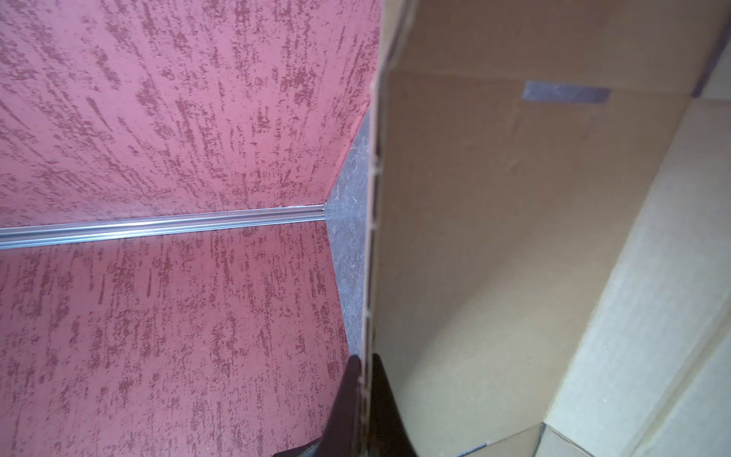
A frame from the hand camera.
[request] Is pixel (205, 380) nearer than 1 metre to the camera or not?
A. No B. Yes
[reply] B. Yes
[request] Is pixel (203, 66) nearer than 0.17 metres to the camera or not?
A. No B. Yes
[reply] A. No
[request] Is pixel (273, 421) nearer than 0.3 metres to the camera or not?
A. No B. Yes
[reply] A. No
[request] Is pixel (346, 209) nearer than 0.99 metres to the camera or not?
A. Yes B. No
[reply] A. Yes
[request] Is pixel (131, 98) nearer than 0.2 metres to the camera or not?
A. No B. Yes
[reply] A. No
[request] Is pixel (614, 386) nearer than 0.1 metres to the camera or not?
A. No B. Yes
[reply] A. No
